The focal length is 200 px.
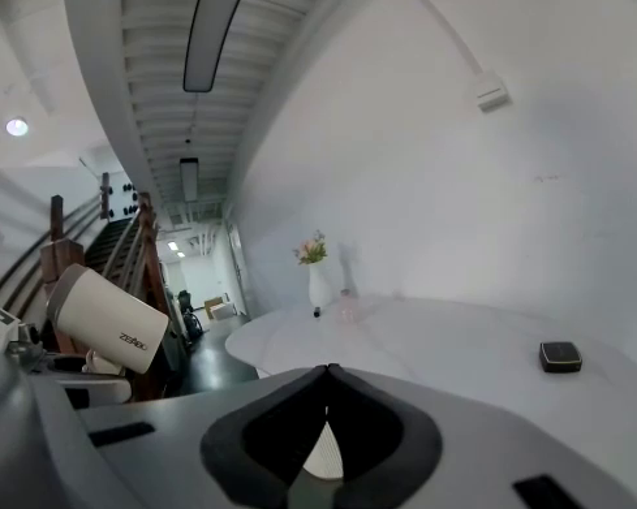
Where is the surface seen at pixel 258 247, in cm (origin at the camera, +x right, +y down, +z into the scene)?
(-66.1, -7.5, 212.8)

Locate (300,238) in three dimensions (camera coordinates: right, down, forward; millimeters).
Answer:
(-122, -105, 1309)

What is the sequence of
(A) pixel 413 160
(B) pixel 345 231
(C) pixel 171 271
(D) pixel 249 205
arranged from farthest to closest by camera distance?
(C) pixel 171 271 → (D) pixel 249 205 → (B) pixel 345 231 → (A) pixel 413 160

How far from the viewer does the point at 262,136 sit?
5.058 ft

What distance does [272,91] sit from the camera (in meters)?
1.276

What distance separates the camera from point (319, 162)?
0.987m

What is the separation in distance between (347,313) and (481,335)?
0.383 metres

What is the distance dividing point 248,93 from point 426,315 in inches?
84.02

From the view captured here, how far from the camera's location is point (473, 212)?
0.455m

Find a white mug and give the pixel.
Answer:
[107,319]

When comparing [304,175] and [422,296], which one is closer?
[422,296]

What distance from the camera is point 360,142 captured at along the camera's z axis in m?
0.743

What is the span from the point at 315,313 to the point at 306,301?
68.9 cm

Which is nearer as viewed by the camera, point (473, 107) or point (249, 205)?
point (473, 107)

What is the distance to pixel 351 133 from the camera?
771 millimetres

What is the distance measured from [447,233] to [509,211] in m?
0.192

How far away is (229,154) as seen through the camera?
2.367 m

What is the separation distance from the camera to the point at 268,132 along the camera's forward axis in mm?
1424
